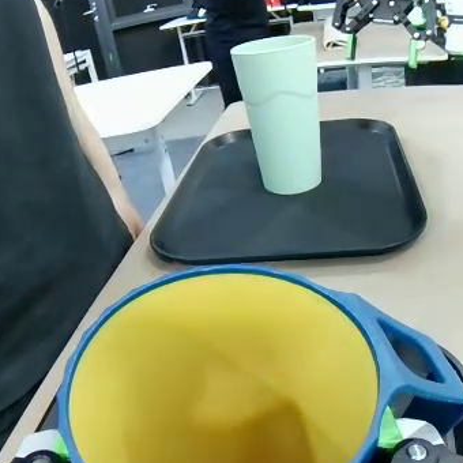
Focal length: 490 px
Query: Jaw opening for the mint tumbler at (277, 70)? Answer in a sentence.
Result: The physical width of the mint tumbler at (277, 70) comes out to 7.2 centimetres.
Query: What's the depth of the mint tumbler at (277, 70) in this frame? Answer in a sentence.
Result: Looking through the camera, the mint tumbler at (277, 70) is about 45.6 centimetres away.
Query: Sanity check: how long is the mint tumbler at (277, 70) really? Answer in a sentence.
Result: At its longest, the mint tumbler at (277, 70) measures roughly 17.0 centimetres.
